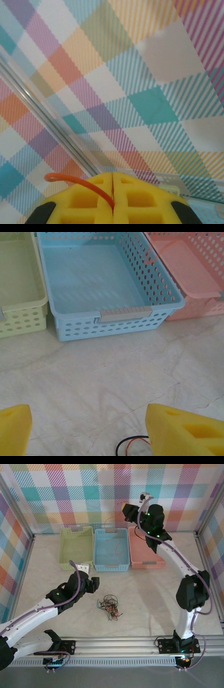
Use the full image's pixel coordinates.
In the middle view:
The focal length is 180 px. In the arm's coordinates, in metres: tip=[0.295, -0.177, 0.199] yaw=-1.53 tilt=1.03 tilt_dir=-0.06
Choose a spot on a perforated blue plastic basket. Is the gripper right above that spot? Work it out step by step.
Perforated blue plastic basket: pixel (160, 284)
Spot straight below the gripper: (67, 442)
Error right in the picture ≈ 0.152 m
Error up in the picture ≈ 0.248 m
Picture right, in the arm's axes = (cos(yaw), sin(yaw)) = (cos(-1.53), sin(-1.53)) = (0.041, -0.999)
Picture up, in the arm's axes = (-sin(yaw), cos(yaw)) = (0.999, 0.041)
Move = error right · picture right + error up · picture up = 0.152 · (0.041, -0.999) + 0.248 · (0.999, 0.041) = (0.254, -0.142) m
Goal = tip + move = (0.295, -0.177) + (0.254, -0.142) = (0.549, -0.319) m
Length of the move = √(0.254² + (-0.142)²) = 0.291 m
Lined up (within 0.02 m)? 0.291 ≥ 0.02, so no
